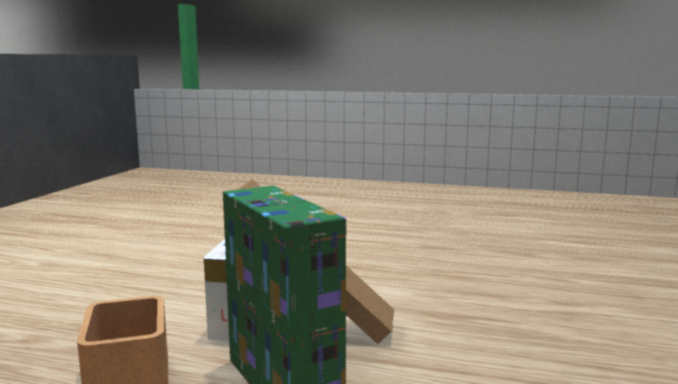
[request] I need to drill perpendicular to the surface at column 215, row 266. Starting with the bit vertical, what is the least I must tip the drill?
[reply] 90°
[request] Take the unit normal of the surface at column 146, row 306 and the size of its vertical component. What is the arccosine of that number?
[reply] 90°
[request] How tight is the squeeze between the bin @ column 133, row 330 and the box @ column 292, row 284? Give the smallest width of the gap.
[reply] 44 mm
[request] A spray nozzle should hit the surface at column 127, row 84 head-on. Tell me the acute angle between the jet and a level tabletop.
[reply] 0°
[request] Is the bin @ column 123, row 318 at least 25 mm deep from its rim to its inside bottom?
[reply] yes
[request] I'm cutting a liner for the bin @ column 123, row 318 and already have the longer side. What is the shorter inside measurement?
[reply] 44 mm
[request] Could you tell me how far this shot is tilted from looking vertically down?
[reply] 77°
